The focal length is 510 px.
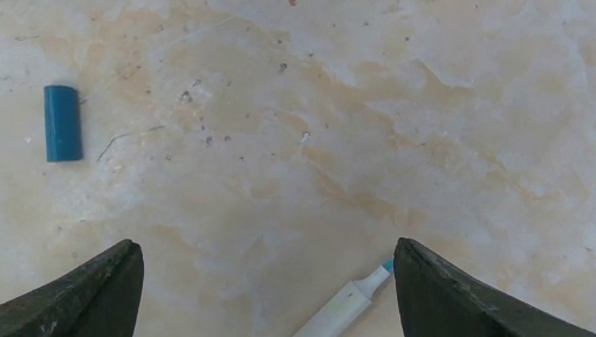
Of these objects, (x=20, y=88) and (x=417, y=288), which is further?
(x=20, y=88)

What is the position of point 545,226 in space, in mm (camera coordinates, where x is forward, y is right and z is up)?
(217, 105, -25)

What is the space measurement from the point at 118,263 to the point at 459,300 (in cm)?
7.7

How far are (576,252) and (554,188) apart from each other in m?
0.029

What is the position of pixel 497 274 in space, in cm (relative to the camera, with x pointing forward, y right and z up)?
(21.6, 8.5, -4.5)

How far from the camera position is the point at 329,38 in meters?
0.211

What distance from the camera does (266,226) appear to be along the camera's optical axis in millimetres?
211

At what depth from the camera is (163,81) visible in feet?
0.683

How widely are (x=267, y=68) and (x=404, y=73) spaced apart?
2.24 inches

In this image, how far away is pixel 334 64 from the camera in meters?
0.212

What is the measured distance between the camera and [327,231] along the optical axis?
0.212 metres

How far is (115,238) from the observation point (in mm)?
208

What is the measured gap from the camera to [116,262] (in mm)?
119

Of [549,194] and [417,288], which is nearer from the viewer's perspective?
[417,288]

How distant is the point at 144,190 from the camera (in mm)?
208

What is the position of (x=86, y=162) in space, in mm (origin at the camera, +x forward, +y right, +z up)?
(207, -88, 3)

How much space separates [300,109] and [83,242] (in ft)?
0.348

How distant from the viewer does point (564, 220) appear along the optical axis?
0.713ft

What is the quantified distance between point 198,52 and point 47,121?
2.62 inches

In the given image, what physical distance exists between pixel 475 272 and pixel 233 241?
10.3 centimetres

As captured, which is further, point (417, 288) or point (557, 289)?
point (557, 289)
